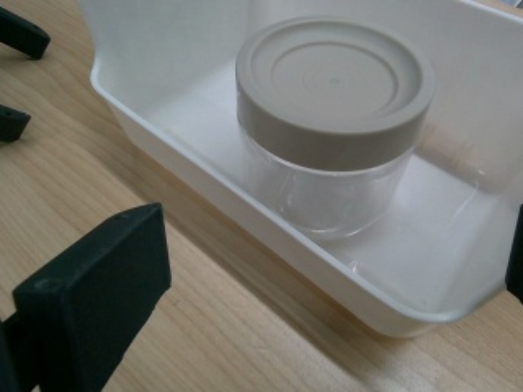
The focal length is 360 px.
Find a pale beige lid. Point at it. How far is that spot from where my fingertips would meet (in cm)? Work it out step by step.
Where the fingertips would meet: at (332, 223), depth ≈ 11.2 cm
Pale beige lid: at (335, 82), depth ≈ 14.4 cm
Forward = object depth − fingertip depth = 14.4 − 11.2 = 3.2 cm
Right of the fingertips ≈ 0.4 cm
Down from the fingertips ≈ -5.5 cm
Total distance = √(forward² + right² + down²) = √(3.2² + 0.4² + (-5.5)²) = 6.4 cm
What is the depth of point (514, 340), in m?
0.17
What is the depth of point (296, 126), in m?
0.12
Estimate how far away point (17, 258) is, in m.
0.18
